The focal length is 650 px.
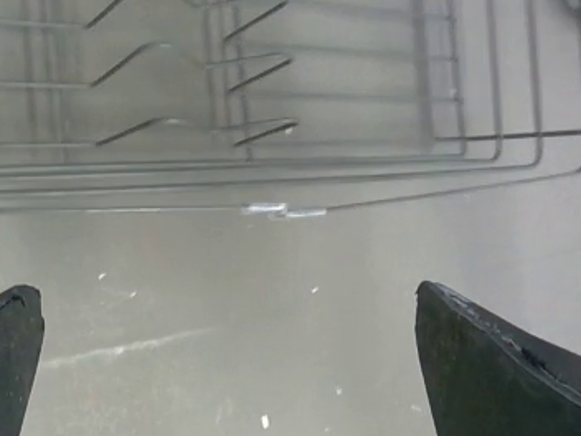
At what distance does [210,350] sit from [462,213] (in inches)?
9.64

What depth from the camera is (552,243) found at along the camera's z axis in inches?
23.47

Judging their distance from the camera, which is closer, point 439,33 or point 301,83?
point 301,83

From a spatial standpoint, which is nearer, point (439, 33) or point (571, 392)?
point (571, 392)

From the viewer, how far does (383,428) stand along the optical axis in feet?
1.529

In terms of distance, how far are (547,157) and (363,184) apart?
22.4 centimetres

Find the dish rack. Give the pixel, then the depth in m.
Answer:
(245, 134), 0.400 m

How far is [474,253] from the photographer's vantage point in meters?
0.532

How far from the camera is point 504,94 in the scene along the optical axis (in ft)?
1.835

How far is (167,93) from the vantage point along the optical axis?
0.368m

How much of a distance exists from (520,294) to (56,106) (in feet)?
1.360

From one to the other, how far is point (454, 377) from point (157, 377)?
0.864 ft

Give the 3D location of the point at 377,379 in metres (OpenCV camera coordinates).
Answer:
(0.060, 0.113, 0.463)

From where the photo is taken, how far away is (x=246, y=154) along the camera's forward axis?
401mm

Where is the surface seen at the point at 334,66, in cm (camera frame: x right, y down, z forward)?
(2.9, -10.3, 44.6)

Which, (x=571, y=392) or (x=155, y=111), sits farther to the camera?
(x=155, y=111)

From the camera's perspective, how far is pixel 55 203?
1.071 ft

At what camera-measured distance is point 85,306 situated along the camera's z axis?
13.18 inches
